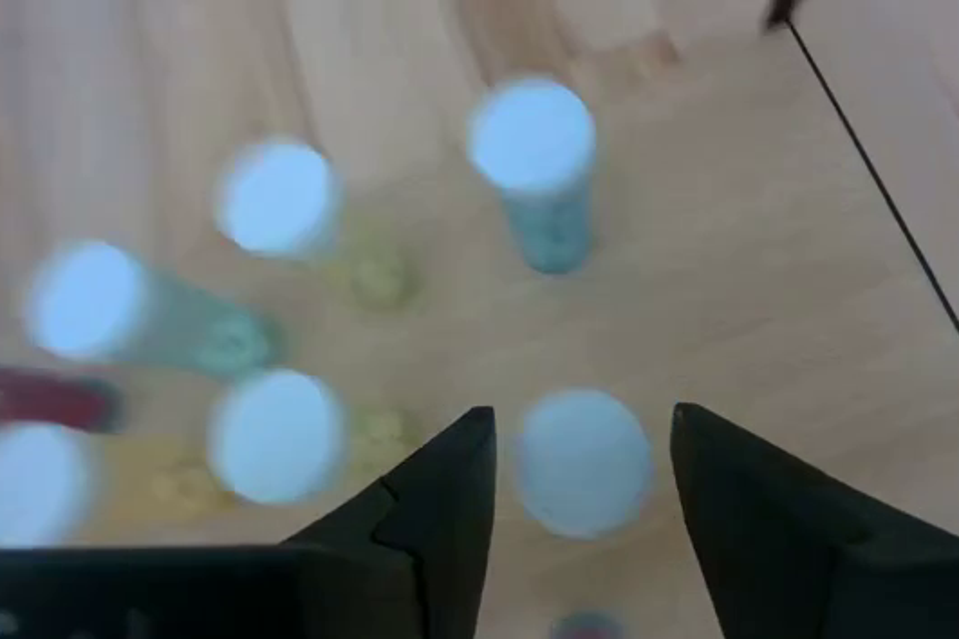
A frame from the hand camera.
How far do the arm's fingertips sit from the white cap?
0.7 centimetres
